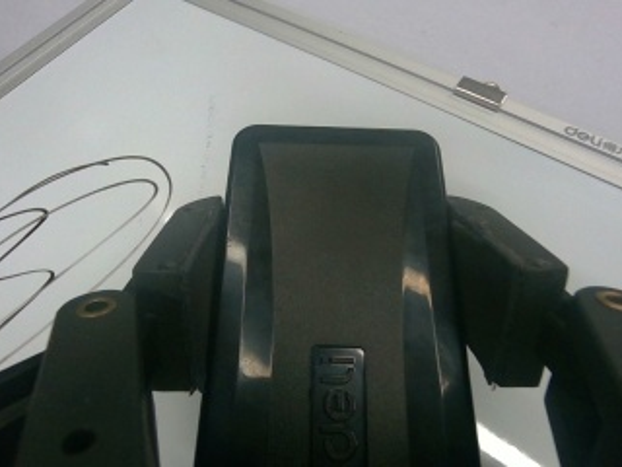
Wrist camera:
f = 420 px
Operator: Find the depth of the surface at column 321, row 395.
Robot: around 7.2 cm
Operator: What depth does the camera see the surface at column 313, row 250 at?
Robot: around 8.6 cm
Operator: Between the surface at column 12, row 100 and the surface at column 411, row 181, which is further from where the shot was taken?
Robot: the surface at column 12, row 100
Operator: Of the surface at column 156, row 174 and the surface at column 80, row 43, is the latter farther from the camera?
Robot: yes
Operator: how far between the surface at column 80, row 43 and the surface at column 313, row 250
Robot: around 18.4 cm
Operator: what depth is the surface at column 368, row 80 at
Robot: around 18.1 cm
